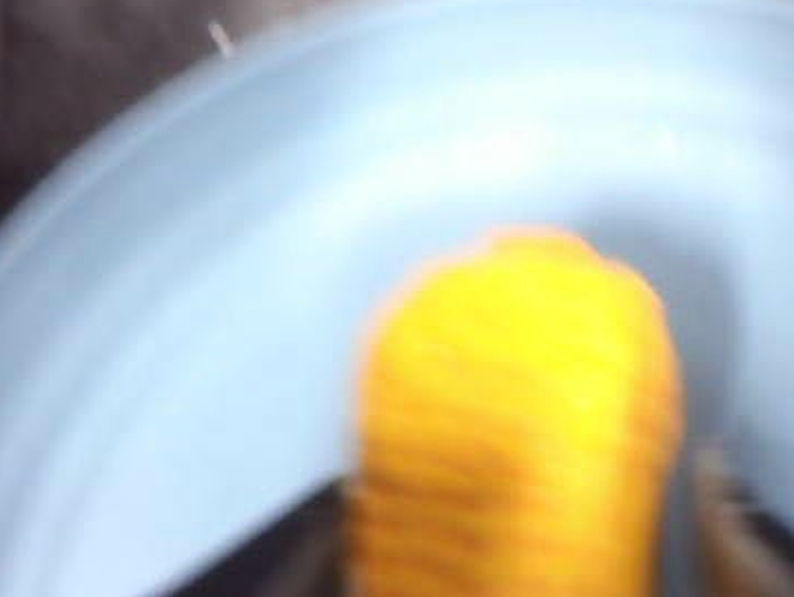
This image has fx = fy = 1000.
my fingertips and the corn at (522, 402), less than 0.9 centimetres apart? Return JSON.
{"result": false}
